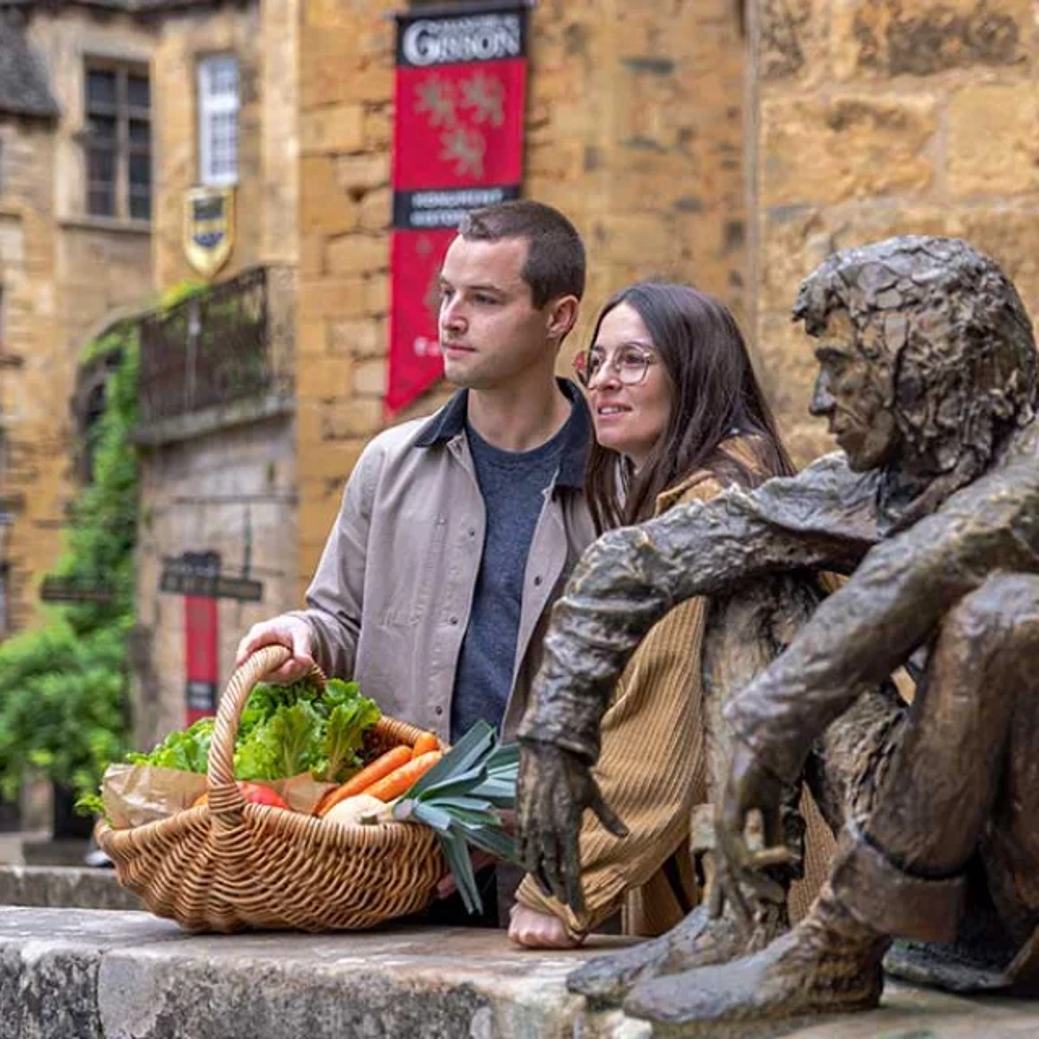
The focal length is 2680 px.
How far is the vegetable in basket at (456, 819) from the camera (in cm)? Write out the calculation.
Edge pixels: (491, 725), (397, 819)
True span ≈ 20.6 cm
Span in the image = √((491 - 397)² + (819 - 725)²) = 133 px
Depth = focal length × true span / span in the image = 2680 × 20.6 / 133 = 415.1 cm
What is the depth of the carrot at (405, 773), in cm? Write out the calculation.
Edge pixels: (371, 797), (442, 751)
True span ≈ 13.2 cm
Span in the image = √((442 - 371)² + (797 - 751)²) = 85 px
Depth = focal length × true span / span in the image = 2680 × 13.2 / 85 = 416.2 cm
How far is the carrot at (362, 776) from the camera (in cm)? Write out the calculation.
Edge pixels: (313, 813), (411, 748)
True span ≈ 18.8 cm
Span in the image = √((411 - 313)² + (813 - 748)²) = 118 px
Depth = focal length × true span / span in the image = 2680 × 18.8 / 118 = 427.0 cm
